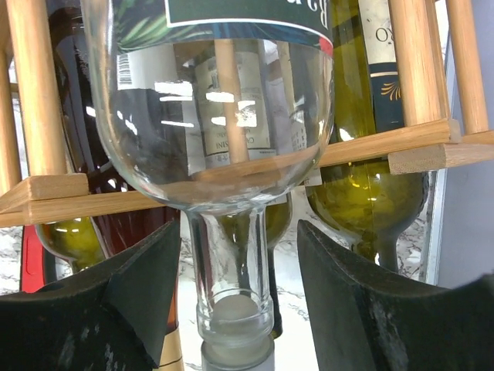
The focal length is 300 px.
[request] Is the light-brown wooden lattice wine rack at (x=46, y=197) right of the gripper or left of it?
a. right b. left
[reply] b
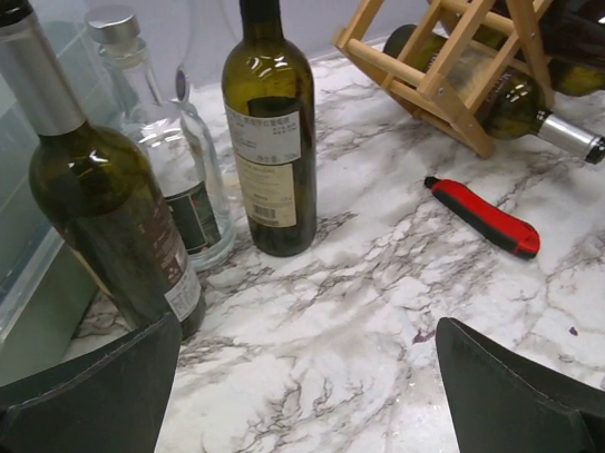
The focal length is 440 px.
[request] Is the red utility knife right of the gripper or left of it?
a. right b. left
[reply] a
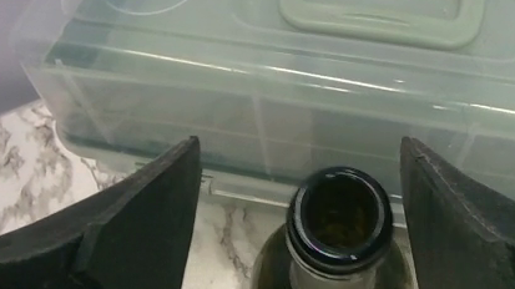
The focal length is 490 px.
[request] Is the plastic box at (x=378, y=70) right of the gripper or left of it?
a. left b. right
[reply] b
